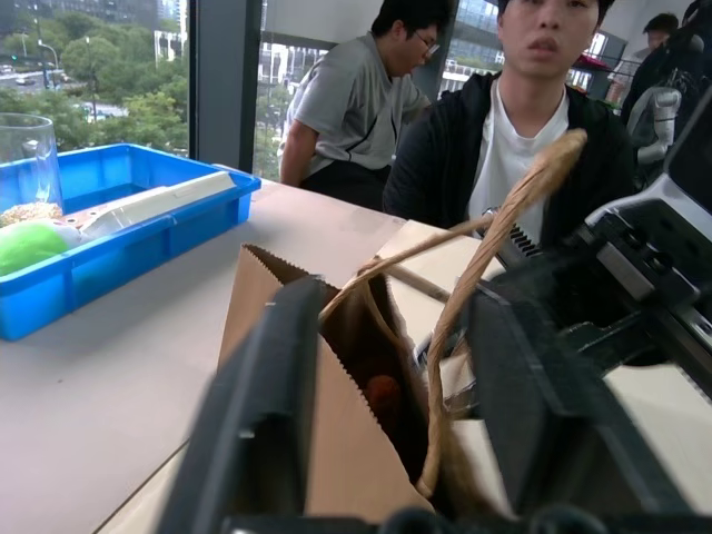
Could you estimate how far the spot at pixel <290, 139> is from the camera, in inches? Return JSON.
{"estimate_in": 40.5}
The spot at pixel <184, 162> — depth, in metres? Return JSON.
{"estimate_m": 0.602}
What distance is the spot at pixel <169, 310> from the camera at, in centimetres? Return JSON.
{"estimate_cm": 39.2}
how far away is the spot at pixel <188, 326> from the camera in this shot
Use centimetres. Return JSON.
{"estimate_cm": 37.7}
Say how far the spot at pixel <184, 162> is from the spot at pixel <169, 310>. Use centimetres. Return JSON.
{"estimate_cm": 28.7}
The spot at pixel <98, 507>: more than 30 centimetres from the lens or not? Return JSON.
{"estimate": false}
